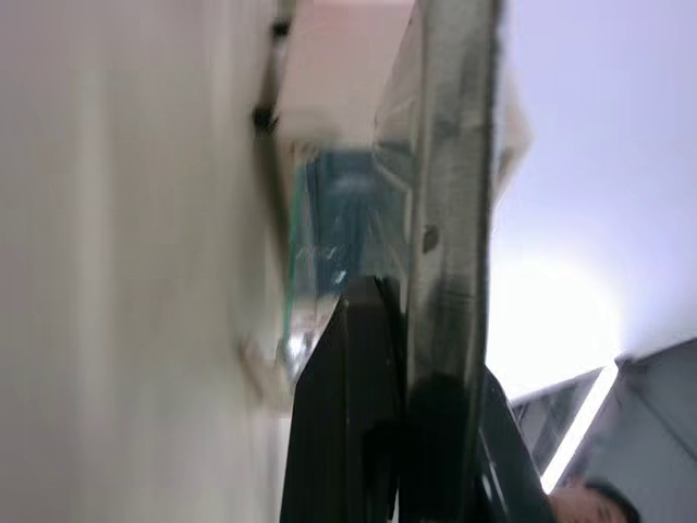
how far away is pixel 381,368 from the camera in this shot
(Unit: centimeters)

Roughly 6.3 centimeters.

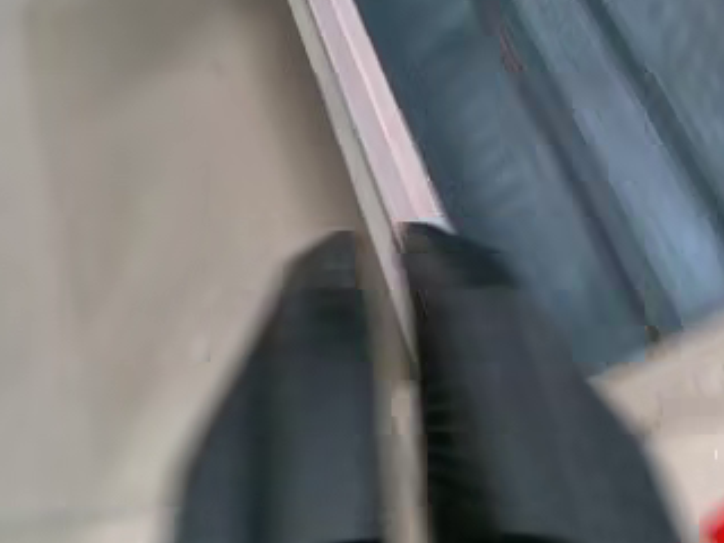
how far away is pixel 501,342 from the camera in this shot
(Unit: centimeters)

Roughly 7.2 centimeters.

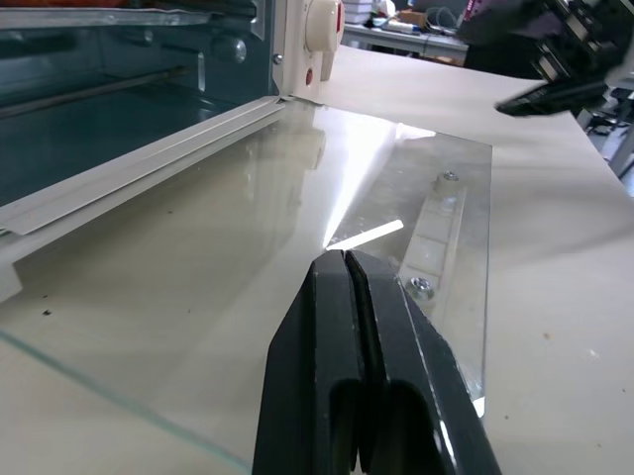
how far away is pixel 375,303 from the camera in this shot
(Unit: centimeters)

Roughly 6.9 centimeters.

